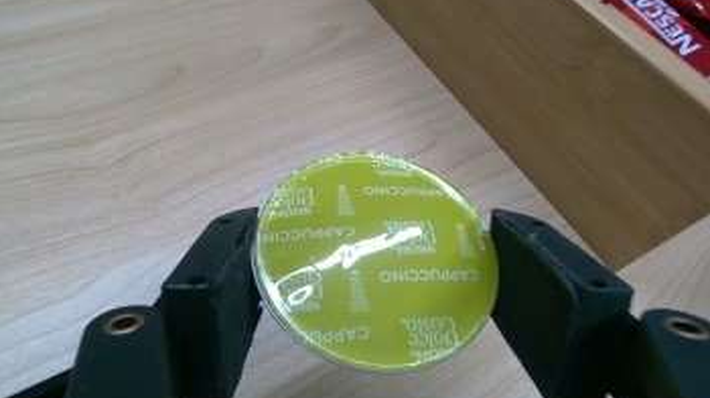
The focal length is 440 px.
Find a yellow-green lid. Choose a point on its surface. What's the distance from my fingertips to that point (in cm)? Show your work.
Where the fingertips would meet: pixel (368, 246), depth ≈ 11.4 cm
Yellow-green lid: pixel (376, 262), depth ≈ 8.0 cm
Ahead = object depth - fingertip depth = 8.0 - 11.4 = -3.4 cm
Right of the fingertips ≈ -0.1 cm
Down from the fingertips ≈ 0.1 cm
Straight-line distance = sqrt(ahead^2 + right^2 + down^2) = sqrt((-3.4)^2 + (-0.1)^2 + 0.1^2) = 3.4 cm
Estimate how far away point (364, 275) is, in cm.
7.8
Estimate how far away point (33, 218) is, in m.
0.17
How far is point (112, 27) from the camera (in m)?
0.23
